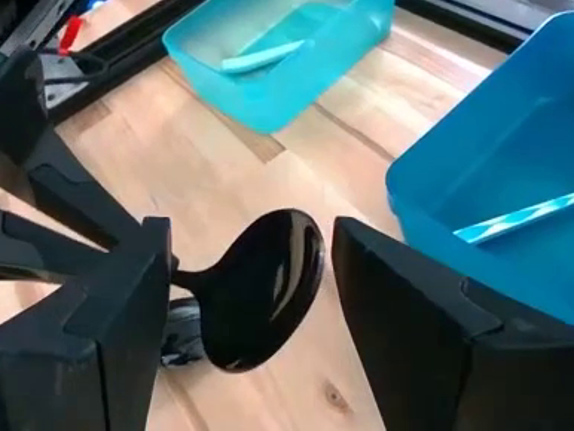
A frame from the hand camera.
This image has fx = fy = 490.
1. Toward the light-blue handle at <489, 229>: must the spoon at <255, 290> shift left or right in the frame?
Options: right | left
right
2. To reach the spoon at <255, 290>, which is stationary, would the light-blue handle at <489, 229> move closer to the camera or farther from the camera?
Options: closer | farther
closer
